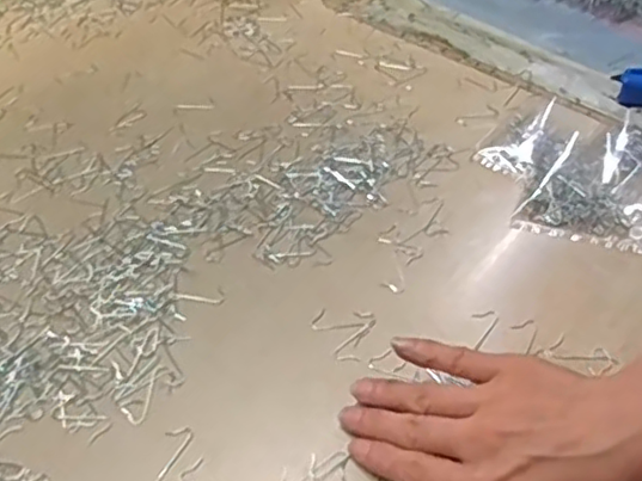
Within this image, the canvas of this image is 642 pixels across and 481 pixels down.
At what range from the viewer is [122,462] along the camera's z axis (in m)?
0.42

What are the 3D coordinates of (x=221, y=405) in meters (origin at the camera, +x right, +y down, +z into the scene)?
(-0.052, 0.090, 0.432)

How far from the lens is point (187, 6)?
712 millimetres

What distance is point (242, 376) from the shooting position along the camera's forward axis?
0.44 m

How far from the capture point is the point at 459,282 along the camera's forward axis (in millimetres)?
467

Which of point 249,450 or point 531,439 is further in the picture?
point 249,450

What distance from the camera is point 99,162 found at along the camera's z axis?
57.4 centimetres

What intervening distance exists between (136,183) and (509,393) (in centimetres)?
32.3

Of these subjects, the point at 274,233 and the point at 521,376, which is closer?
the point at 521,376

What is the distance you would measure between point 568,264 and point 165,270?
0.26 m

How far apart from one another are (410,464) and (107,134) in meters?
0.37

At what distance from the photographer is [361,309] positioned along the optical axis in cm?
46.3

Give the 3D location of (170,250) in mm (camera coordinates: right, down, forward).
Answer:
(-98, 4, 511)

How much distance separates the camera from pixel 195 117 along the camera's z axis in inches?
23.63

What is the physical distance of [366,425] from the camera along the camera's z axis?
40.0 cm

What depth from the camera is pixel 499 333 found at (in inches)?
17.42

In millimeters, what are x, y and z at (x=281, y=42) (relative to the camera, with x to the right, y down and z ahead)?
(-34, -182, 659)

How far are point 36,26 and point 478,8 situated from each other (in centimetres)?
41.9

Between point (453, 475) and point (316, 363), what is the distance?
119 millimetres

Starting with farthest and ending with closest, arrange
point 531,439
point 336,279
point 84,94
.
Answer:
point 84,94
point 336,279
point 531,439

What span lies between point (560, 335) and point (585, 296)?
34 mm

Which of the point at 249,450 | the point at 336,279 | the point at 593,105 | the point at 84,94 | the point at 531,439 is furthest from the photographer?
the point at 84,94

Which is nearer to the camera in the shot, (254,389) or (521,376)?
(521,376)
